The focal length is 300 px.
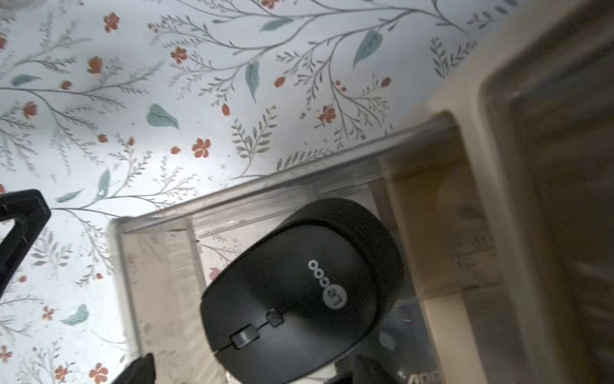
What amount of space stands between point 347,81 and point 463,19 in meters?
0.097

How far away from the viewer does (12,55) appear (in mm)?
244

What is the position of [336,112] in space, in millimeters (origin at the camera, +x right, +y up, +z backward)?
(21, 59, -251)

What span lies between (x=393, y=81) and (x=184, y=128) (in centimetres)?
17.4

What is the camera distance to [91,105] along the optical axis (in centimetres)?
24.3

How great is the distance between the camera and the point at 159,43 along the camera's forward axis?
25.1 cm

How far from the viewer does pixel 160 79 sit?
24.8 centimetres

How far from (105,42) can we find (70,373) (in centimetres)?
27.5

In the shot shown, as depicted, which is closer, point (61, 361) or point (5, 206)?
point (5, 206)

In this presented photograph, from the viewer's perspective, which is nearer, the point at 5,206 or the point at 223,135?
the point at 5,206

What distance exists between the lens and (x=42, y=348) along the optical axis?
219 millimetres

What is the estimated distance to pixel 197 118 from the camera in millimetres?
246

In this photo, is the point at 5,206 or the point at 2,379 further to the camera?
the point at 2,379

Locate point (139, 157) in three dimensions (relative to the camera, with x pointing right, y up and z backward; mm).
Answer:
(-147, 28, -240)

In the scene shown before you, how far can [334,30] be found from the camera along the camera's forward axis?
25.8 centimetres

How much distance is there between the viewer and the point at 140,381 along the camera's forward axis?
0.072 meters

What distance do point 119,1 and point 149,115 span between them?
105mm
